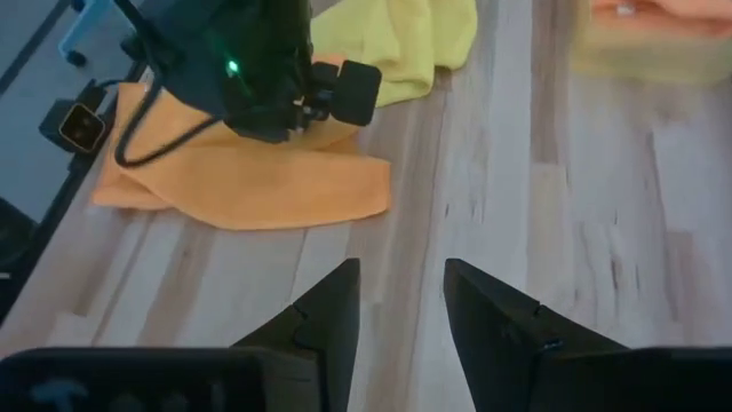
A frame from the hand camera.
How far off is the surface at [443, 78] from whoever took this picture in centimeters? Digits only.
45.5
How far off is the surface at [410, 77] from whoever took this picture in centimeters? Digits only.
44.2
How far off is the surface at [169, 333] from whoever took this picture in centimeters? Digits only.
34.9
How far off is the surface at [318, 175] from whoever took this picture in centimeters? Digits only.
38.6
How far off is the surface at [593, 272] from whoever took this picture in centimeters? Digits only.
35.0
